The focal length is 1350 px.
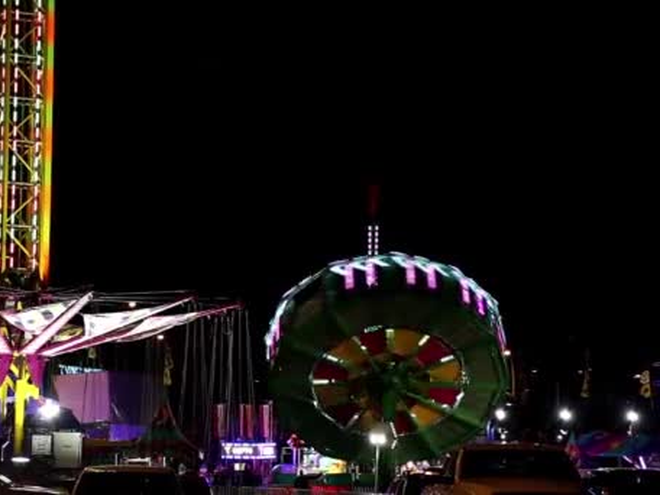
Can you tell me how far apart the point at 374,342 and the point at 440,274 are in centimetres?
205

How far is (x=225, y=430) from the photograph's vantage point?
4904cm

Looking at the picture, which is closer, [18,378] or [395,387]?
[395,387]

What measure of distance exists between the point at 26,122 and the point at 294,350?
20991 mm

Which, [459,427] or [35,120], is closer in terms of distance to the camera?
[459,427]

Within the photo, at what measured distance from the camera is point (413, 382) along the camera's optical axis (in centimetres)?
2942

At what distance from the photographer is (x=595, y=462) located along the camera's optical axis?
1988 inches

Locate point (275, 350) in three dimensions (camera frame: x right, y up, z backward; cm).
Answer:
(-117, -223, -2912)

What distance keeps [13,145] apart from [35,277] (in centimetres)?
454

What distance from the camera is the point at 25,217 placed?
153ft

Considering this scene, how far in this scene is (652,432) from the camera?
51.4m

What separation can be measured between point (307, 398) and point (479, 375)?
3.77m

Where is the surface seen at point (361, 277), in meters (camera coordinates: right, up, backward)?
(0.66, -0.63, -28.64)

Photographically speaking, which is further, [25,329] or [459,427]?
[25,329]

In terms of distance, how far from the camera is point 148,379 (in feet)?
161

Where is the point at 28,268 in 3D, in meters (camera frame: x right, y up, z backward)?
(-10.33, -0.72, -46.00)

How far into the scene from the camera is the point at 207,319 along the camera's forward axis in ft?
150

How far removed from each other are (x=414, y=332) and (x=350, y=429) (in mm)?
2572

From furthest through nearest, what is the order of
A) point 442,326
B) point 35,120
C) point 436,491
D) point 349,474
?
point 35,120 → point 349,474 → point 442,326 → point 436,491

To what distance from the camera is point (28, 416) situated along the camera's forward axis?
1759 inches

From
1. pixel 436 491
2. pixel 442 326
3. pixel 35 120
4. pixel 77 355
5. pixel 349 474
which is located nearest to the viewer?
pixel 436 491

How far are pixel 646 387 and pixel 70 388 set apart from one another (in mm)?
24367

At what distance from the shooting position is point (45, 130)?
46.2 metres
